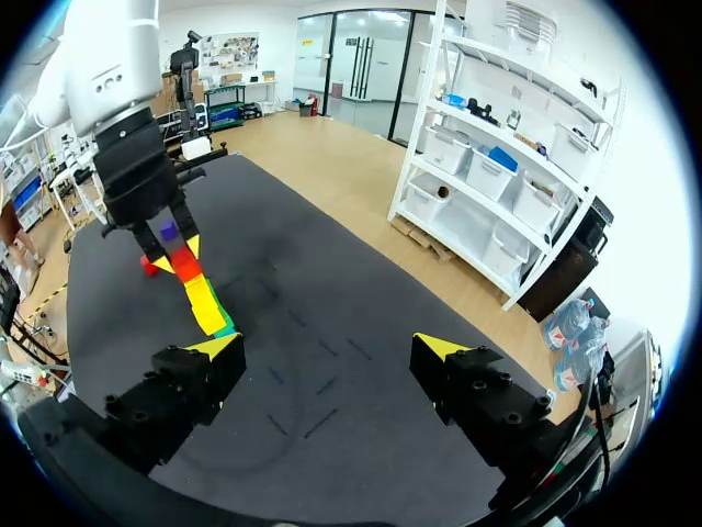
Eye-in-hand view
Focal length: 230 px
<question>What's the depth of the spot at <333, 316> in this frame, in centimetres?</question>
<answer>35.8 centimetres.</answer>
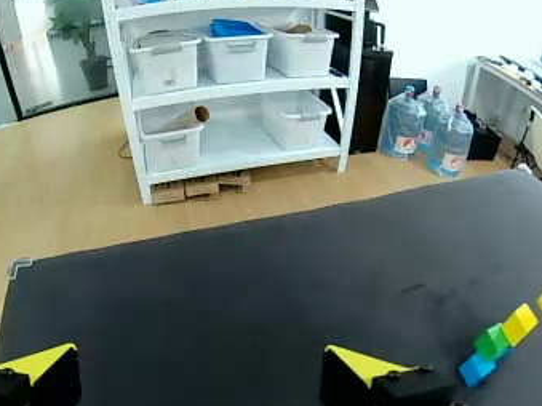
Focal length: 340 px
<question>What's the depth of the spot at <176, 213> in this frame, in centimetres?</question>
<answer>159.7 centimetres.</answer>
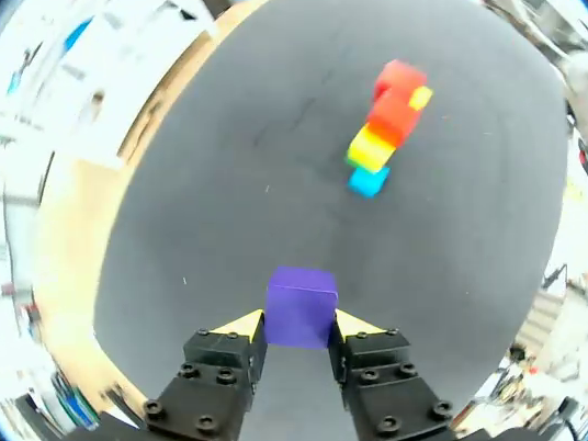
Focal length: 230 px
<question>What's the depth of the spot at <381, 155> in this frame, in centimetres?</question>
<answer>16.8 centimetres.</answer>
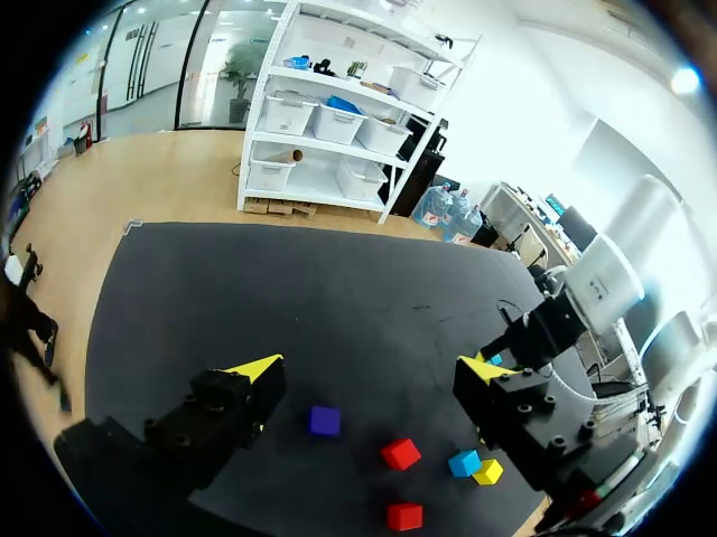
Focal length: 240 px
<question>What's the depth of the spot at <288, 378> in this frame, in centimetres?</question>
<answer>24.3 centimetres.</answer>
